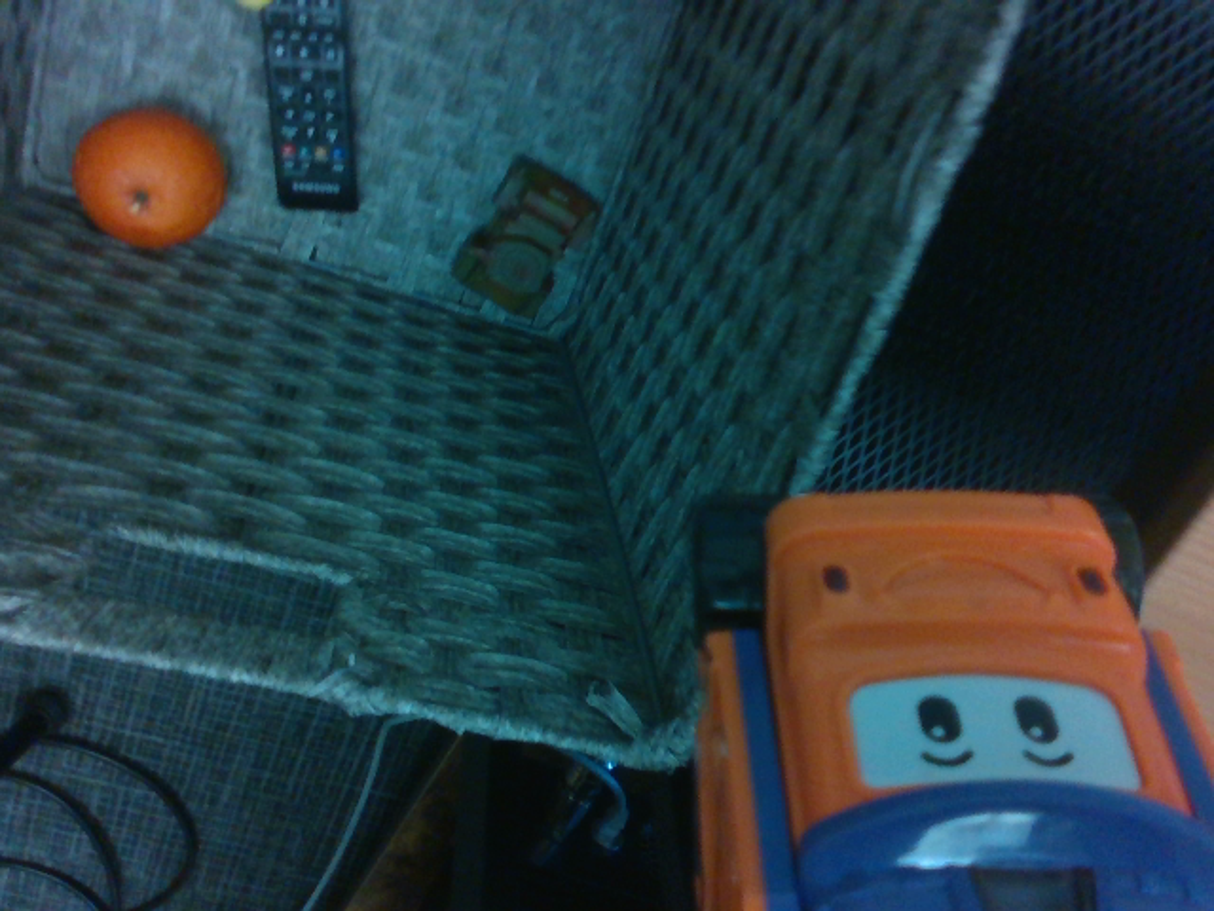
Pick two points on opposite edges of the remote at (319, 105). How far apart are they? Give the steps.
Real size ≈ 4.3 cm
Endpoints: (270, 108), (350, 104)
Size in the image = √((350 − 270)² + (108 − 104)²) = 80 px
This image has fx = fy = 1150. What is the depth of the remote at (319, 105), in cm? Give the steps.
Depth = focal length × real size / size in the image = 1150 × 4.3 / 80 = 61.8 cm
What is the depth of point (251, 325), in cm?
61.4
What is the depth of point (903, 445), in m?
0.715
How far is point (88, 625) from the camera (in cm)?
40.6
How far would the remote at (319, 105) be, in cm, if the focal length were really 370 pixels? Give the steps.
Depth = focal length × real size / size in the image = 370 × 4.3 / 80 = 19.9 cm
